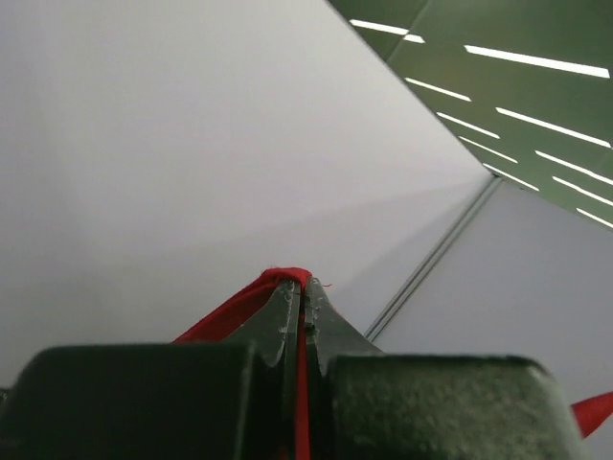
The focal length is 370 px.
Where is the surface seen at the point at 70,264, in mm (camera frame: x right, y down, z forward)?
(-422, 54, 656)

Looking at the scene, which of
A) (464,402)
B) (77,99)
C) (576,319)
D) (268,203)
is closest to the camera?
(464,402)

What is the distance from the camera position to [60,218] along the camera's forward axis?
60.9 cm

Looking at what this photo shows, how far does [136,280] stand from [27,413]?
771 mm

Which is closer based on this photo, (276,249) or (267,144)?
(267,144)

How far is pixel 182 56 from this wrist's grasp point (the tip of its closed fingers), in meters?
0.542

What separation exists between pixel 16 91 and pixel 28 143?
72 millimetres

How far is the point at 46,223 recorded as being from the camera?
0.605 meters

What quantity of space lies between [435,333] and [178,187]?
2.596ft

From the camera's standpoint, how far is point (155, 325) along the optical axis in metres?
0.811

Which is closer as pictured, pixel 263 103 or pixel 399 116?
pixel 263 103

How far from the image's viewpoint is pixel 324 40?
64.9cm

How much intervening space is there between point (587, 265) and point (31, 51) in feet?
3.689

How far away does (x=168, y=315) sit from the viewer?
811 millimetres

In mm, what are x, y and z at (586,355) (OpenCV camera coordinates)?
(609, 265, 807)

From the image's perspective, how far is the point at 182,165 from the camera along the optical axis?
0.652m

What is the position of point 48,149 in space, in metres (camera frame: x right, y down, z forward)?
(-0.388, -0.125, 0.551)

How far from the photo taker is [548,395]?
0.104 ft

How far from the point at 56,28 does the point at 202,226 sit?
37.7cm

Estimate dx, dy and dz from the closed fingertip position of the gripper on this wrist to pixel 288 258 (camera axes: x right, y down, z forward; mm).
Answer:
(-43, 38, 727)

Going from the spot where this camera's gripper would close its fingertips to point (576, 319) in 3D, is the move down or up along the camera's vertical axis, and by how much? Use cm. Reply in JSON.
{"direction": "down", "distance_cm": 17.6}

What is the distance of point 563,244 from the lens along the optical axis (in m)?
0.903

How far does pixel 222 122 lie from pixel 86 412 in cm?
66.1

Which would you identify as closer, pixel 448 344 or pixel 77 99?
pixel 77 99

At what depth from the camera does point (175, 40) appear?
1.808 feet

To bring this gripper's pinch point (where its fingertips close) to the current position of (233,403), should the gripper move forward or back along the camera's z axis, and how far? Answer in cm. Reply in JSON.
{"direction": "back", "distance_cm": 11.1}

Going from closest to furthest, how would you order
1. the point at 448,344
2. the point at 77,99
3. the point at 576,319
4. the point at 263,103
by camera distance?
1. the point at 77,99
2. the point at 263,103
3. the point at 576,319
4. the point at 448,344
